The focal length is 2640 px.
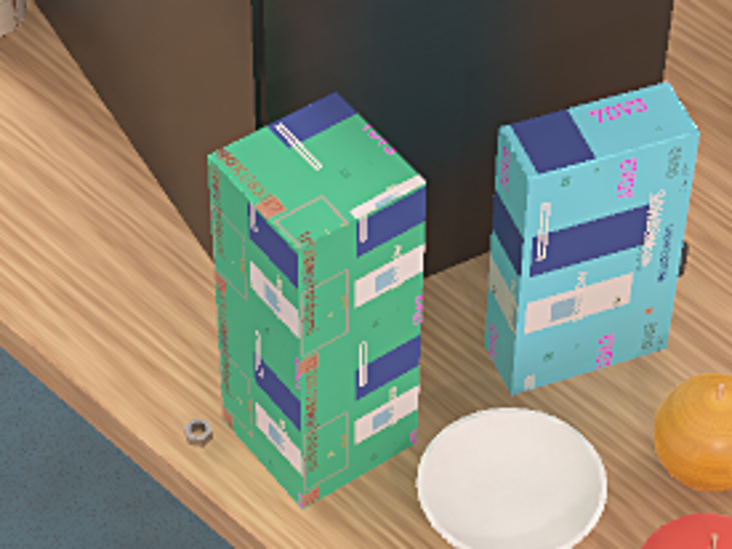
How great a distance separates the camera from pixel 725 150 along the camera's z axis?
59.58 inches

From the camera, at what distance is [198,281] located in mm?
1445

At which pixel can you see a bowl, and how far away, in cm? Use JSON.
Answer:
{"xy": [512, 486], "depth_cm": 135.2}

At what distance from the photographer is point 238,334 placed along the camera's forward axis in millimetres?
1305

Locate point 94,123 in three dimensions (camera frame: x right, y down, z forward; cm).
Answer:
(-15.4, -8.5, 152.1)

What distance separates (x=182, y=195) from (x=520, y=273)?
8.97 inches

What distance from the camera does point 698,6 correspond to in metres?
1.590

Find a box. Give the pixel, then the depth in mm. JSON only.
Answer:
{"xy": [586, 235], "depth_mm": 1317}

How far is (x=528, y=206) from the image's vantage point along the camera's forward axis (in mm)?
1282

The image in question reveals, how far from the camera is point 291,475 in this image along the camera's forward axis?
1.335m

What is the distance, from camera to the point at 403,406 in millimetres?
1340

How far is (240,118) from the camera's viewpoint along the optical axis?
51.75 inches

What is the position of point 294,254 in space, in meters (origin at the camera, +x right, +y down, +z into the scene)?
(-0.032, -0.009, 1.199)
